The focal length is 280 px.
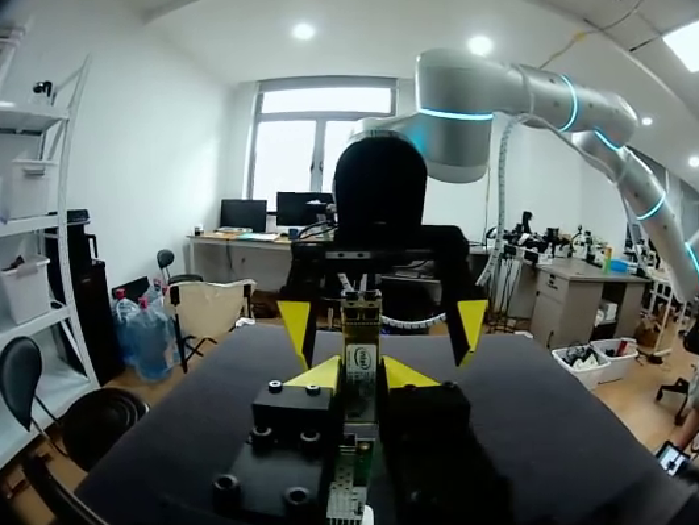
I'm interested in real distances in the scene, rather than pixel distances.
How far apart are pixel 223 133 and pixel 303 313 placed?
11.434 ft

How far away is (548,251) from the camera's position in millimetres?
1711

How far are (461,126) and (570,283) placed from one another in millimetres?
1711

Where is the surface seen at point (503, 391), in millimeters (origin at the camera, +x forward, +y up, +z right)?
(364, -213, 247)

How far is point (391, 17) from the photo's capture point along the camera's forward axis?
4.932 feet

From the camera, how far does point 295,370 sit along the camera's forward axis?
1.435ft

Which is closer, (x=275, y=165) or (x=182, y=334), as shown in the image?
(x=182, y=334)

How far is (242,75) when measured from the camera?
2.539 m

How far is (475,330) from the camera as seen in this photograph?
5.54 inches

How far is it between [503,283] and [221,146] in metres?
3.450

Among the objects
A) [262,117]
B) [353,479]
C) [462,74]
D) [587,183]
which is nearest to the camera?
[353,479]

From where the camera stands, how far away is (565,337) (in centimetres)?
142.5

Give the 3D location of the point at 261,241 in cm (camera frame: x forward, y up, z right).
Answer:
(234.9, 18.2, -77.7)

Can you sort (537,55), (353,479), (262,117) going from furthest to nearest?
1. (262,117)
2. (537,55)
3. (353,479)

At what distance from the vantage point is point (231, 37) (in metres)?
1.709

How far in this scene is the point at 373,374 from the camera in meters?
0.101

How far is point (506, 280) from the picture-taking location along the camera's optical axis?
2.261 meters

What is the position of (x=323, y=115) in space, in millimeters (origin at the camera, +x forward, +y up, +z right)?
(2894, 1713, -320)

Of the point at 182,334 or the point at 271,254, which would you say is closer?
the point at 182,334

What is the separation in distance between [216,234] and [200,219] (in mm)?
391

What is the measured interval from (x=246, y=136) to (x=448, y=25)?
255.8 centimetres

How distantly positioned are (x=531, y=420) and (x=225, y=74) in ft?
11.996
